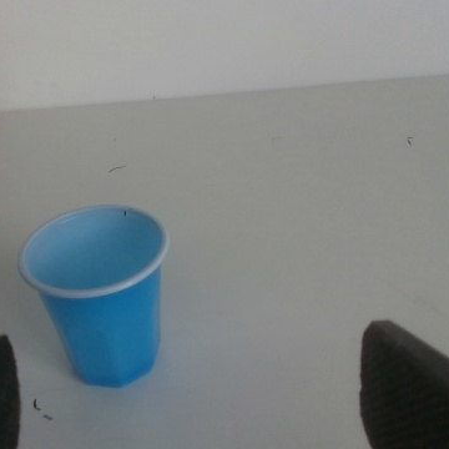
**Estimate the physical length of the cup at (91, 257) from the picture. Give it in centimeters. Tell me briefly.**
Approximately 9.4 cm.

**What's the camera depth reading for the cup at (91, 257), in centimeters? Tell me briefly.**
It's about 32.5 cm away.

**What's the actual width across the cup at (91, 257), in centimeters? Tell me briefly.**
6.2 cm or so.

